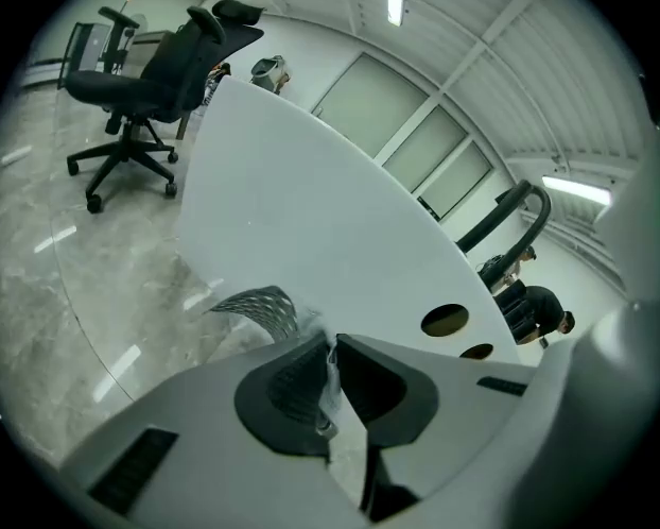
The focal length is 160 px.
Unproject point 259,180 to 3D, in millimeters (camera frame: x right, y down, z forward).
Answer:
(-126, -151, 253)

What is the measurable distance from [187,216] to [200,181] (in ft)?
0.419

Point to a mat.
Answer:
[328,385]

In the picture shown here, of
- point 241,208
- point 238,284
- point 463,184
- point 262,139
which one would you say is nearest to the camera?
point 262,139

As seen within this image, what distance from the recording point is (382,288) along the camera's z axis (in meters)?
0.293

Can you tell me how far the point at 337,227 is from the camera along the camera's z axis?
0.853 ft

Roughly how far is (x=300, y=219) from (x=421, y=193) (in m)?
3.439

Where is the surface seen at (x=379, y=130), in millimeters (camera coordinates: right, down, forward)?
(924, -2500, 2377)

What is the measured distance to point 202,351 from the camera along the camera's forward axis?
342 millimetres

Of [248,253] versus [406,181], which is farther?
[406,181]

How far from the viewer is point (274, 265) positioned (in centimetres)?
33.5

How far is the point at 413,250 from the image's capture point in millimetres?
244

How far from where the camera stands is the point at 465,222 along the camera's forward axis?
2688 mm

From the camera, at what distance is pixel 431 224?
219mm

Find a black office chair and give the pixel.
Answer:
(141, 84)

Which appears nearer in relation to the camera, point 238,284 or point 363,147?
point 238,284

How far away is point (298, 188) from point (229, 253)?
24.8 cm

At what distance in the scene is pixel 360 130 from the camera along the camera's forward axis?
2451mm

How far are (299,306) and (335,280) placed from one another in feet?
0.416
